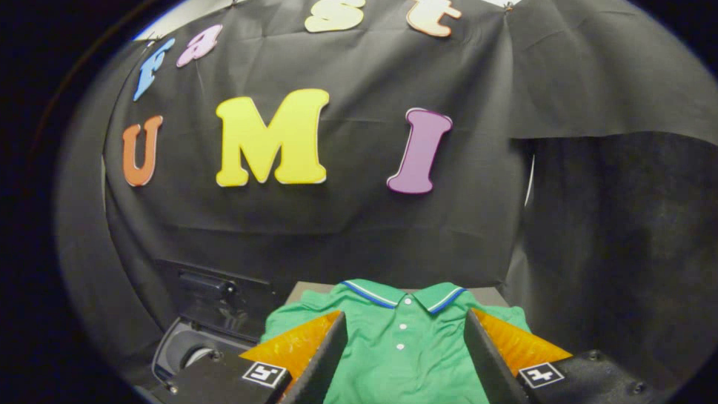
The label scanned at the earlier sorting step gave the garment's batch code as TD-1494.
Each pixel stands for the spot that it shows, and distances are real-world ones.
### how far pixel (447,139) from pixel (349,290)
Tell me briefly.
Pixel (447,139) and pixel (349,290) are 53.4 cm apart.

### Calculate the distance from the green polo shirt @ (404,366) to pixel (433,45). Use a full sentence.
The green polo shirt @ (404,366) and pixel (433,45) sit about 85.9 cm from each other.

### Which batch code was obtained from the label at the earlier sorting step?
The batch code obtained from the label was TD-1494.

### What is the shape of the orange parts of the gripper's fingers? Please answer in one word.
Triangular.

### Work out how far the green polo shirt @ (404,366) is from the camera's viewpoint. Use a full sentence.
The camera is separated from the green polo shirt @ (404,366) by 18.9 cm.

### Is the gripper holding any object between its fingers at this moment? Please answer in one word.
No.

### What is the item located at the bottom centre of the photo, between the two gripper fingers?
It is a green polo shirt with a striped collar.

### What depth does the camera see pixel (561,242) at? Use a full sentence.
The distance from the camera to pixel (561,242) comes out to 43.1 cm.

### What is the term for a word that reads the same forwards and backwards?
Such a word is called a palindrome.

